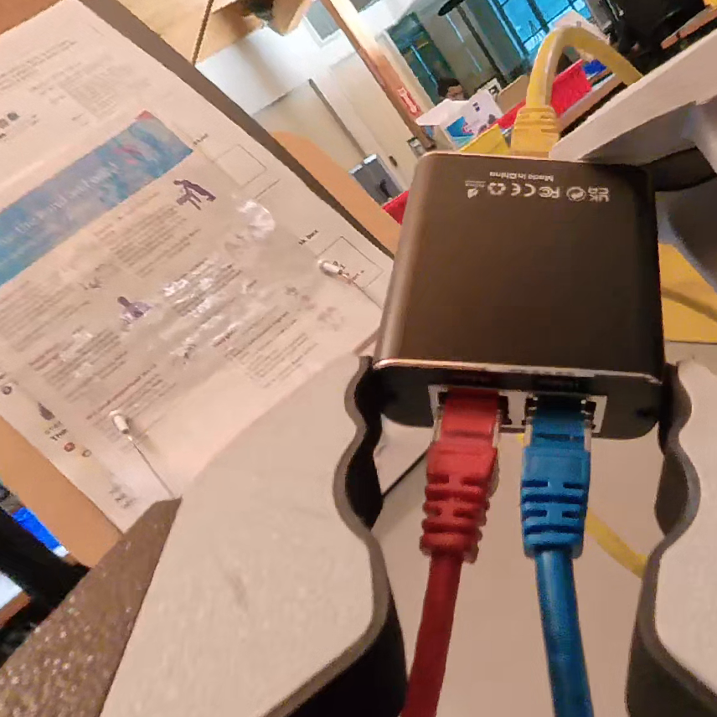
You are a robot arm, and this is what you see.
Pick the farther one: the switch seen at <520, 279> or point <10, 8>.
point <10, 8>
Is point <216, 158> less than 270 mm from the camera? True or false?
false
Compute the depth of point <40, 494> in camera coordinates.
~519 mm
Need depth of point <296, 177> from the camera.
~609 mm
